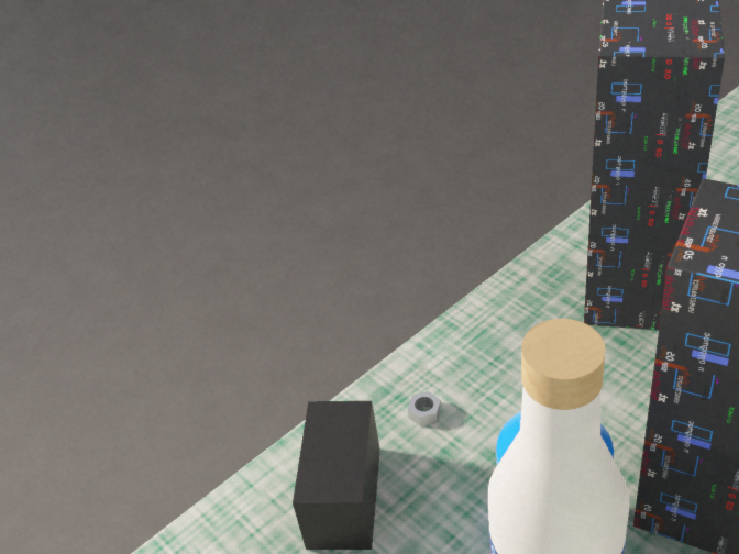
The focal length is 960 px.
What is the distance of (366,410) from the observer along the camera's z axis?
1.886ft

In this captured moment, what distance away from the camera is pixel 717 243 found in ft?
1.38

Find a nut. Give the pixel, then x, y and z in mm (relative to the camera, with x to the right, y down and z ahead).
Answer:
(421, 402), at (34, 82, 630)

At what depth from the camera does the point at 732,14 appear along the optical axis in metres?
2.65

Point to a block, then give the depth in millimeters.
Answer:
(338, 476), 542 millimeters

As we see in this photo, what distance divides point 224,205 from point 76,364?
1.757 ft

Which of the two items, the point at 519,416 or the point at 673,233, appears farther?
the point at 673,233

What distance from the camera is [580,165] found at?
7.305 ft

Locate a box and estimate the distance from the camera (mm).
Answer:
[732, 359], 431 mm

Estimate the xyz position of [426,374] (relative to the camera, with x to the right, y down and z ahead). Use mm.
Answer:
(38, 66, 654)

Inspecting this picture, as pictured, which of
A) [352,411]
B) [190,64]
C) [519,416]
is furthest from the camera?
[190,64]

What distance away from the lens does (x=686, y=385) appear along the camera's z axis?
0.46 m

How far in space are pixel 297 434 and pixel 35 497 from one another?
1.24 meters

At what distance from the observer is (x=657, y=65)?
523 millimetres

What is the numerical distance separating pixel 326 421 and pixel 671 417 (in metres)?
0.20

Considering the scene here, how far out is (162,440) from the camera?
176.8 cm

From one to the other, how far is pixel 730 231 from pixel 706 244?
1.5 cm

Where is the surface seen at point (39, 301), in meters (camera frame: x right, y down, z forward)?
(-0.710, 0.053, 2.088)

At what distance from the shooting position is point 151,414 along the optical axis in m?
1.82
